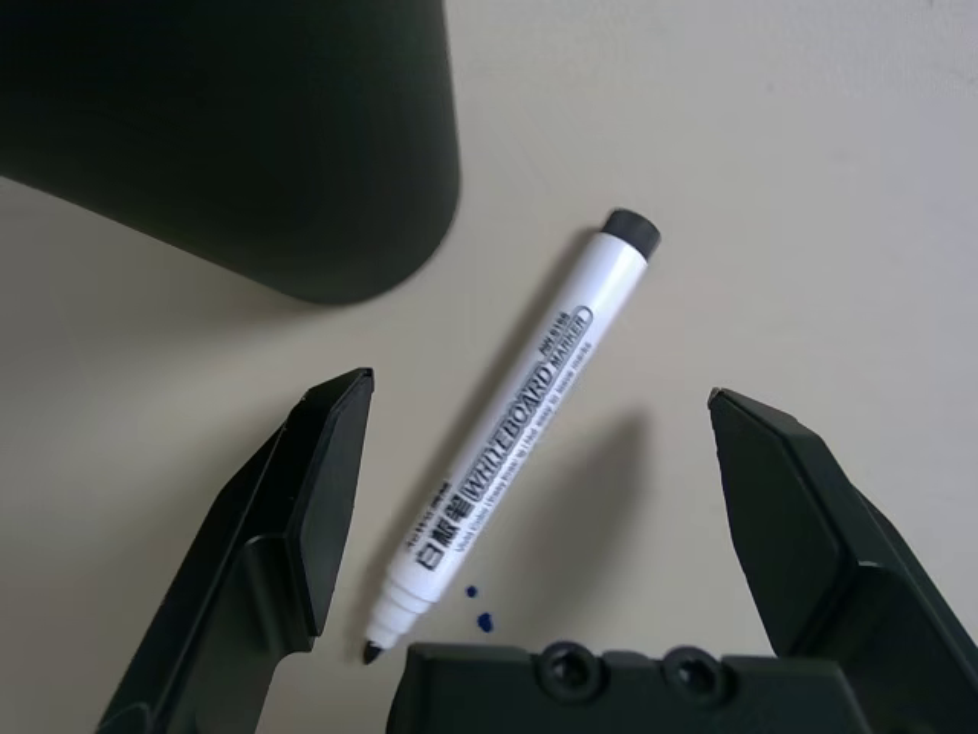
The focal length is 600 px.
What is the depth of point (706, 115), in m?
0.16
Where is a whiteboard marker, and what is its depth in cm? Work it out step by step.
Pixel: (517, 459)
Edge pixels: (364, 659), (642, 216)
Apparent size = √((642 − 364)² + (659 − 216)²) = 523 px
Physical size ≈ 12.6 cm
Distance = focal length × physical size ÷ apparent size = 600 × 12.6 ÷ 523 = 14.5 cm
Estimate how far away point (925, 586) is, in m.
0.07
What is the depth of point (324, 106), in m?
0.07
